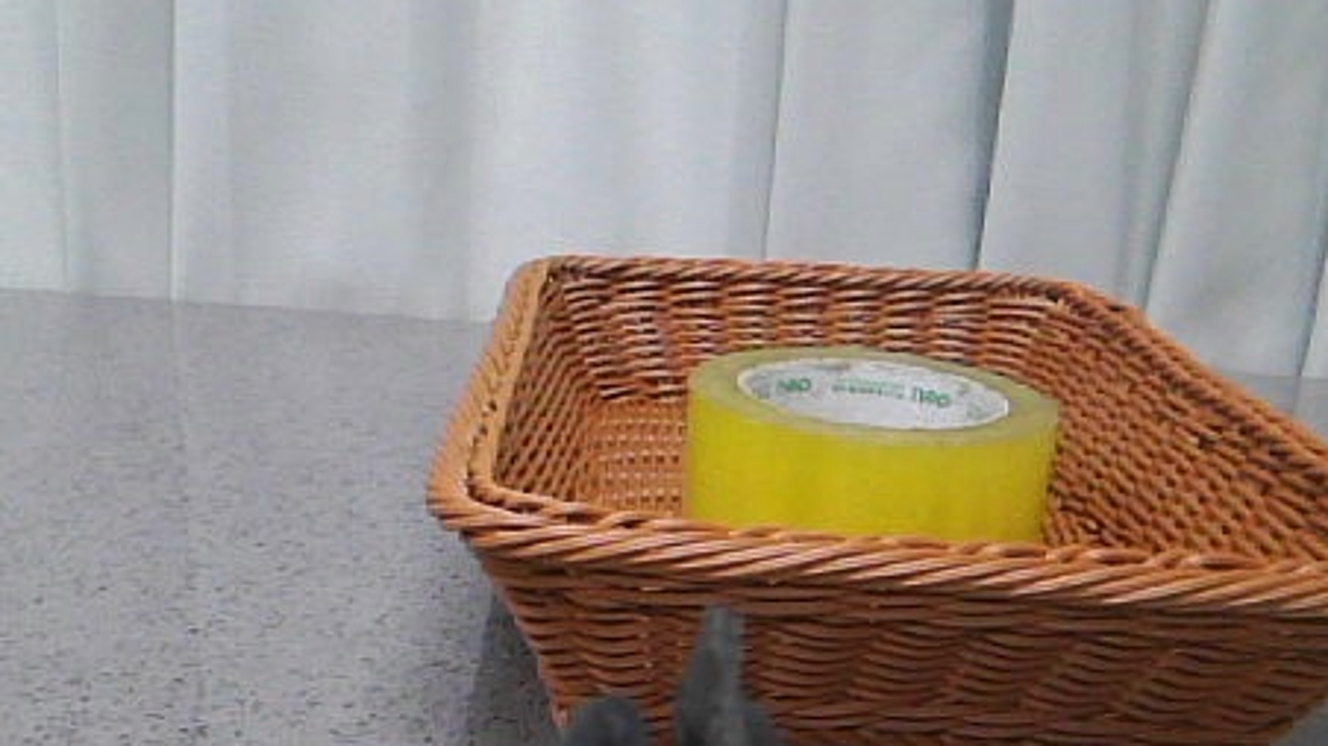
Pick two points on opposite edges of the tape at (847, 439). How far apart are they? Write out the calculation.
True span ~ 10.5 cm
Edges: (689, 431), (1052, 451)
Apparent span = sqrt((1052 - 689)**2 + (451 - 431)**2) = 364 px
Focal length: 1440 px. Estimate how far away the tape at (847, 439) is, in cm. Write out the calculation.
Distance = focal length * true span / apparent span = 1440 * 10.5 / 364 = 41.5 cm
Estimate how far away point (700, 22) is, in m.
0.737
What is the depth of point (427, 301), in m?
0.787
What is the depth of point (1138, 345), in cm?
52.7
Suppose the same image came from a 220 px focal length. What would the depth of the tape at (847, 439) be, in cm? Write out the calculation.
Distance = focal length * true span / apparent span = 220 * 10.5 / 364 = 6.3 cm
